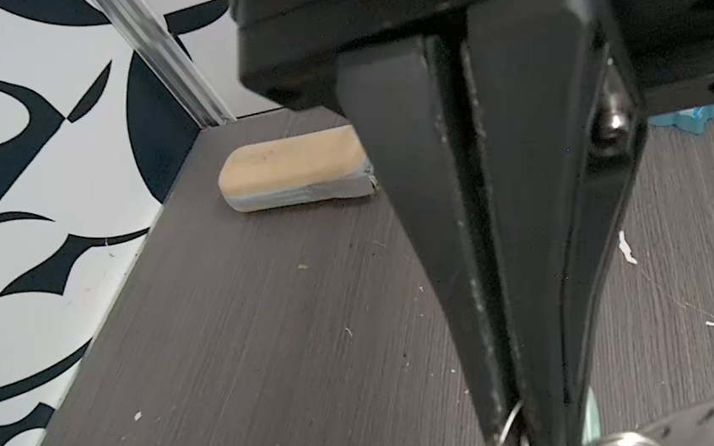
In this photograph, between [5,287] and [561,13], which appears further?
[5,287]

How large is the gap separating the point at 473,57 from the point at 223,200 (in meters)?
0.662

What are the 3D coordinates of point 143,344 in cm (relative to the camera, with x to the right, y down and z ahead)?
(-20.4, 11.7, 63.4)

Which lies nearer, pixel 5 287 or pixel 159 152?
pixel 5 287

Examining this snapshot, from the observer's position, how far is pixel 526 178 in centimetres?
9.0

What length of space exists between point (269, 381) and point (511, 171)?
0.458m

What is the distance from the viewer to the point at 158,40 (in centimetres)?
83.1

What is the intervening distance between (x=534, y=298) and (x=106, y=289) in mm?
717

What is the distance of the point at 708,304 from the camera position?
0.357 metres

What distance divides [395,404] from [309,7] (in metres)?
0.372

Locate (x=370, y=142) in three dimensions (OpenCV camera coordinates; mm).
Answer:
(4, -13, 104)

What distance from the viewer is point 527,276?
3.65 inches

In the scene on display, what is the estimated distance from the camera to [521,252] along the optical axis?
9.2cm

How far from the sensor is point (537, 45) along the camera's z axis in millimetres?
85

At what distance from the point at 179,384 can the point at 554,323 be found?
53.0 cm

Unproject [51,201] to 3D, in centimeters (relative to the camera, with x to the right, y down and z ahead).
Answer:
(-31.3, -1.9, 70.3)

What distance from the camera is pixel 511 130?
0.090m

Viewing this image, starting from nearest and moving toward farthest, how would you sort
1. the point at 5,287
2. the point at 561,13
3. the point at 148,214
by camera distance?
the point at 561,13
the point at 5,287
the point at 148,214

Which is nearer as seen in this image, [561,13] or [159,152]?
[561,13]

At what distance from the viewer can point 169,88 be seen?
86.6 centimetres

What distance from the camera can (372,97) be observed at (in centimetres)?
10.3

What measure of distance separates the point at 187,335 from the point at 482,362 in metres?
0.547

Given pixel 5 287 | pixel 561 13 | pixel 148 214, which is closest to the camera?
pixel 561 13
